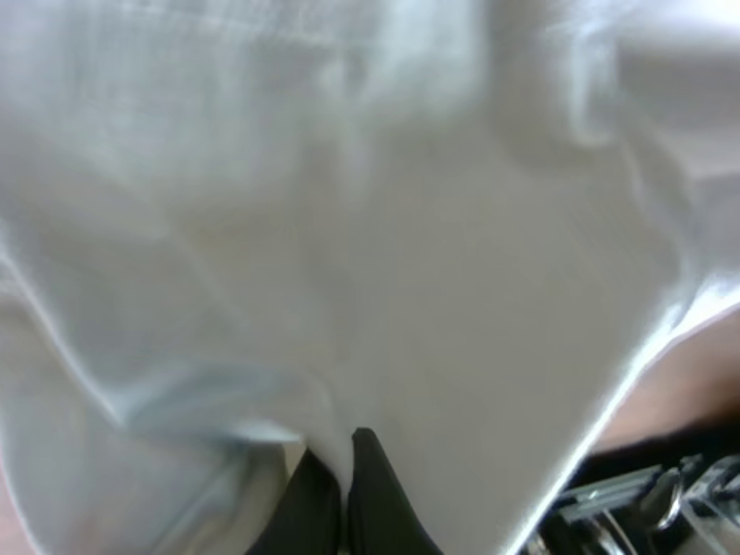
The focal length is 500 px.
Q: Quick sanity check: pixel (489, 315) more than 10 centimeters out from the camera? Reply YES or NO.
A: YES
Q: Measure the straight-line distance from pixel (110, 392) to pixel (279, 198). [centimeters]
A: approximately 10.8 centimeters
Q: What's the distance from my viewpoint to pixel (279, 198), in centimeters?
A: approximately 18.3 centimeters
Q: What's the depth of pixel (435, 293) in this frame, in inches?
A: approximately 8.8 inches
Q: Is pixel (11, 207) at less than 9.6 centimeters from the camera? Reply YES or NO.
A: NO
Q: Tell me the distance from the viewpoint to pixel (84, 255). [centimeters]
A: approximately 17.2 centimeters
